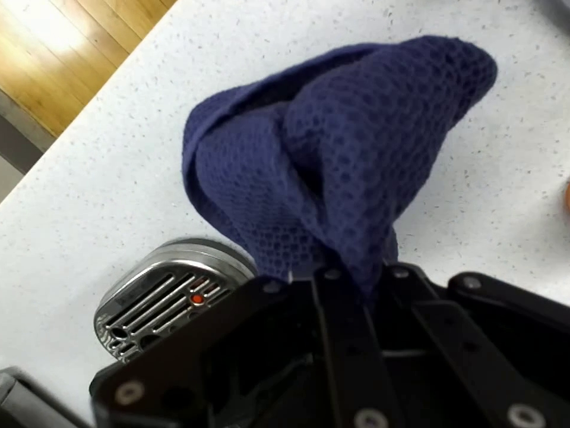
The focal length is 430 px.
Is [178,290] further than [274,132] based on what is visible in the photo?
Yes

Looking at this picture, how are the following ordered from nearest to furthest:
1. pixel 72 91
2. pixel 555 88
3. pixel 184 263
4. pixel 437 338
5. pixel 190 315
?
pixel 437 338 → pixel 555 88 → pixel 184 263 → pixel 190 315 → pixel 72 91

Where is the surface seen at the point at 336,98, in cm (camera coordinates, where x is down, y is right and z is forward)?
(-3.3, 1.5, 12.5)

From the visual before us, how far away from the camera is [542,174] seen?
0.32 metres

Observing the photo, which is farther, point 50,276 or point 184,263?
point 50,276

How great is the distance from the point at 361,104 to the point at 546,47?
0.708 ft

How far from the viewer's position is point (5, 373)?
1.807ft

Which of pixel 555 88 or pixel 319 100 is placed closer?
pixel 319 100

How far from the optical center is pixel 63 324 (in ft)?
1.64

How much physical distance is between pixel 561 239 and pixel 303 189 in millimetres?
302

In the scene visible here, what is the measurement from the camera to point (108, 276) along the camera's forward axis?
0.44 metres

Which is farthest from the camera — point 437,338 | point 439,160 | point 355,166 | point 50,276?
point 50,276

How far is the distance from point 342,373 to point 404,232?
296 mm

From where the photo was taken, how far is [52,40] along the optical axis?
1192mm

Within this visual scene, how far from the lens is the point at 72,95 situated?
1278 mm

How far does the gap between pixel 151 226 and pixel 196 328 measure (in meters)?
0.31

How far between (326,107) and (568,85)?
0.782 ft

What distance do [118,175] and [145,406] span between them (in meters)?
0.32

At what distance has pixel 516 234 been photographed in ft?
1.15

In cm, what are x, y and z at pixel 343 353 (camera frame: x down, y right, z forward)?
(2.8, 1.1, 8.7)

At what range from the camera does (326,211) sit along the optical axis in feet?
0.43

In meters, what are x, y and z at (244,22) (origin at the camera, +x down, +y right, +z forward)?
(-0.127, -0.027, 0.286)

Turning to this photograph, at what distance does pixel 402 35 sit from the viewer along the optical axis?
0.918 feet
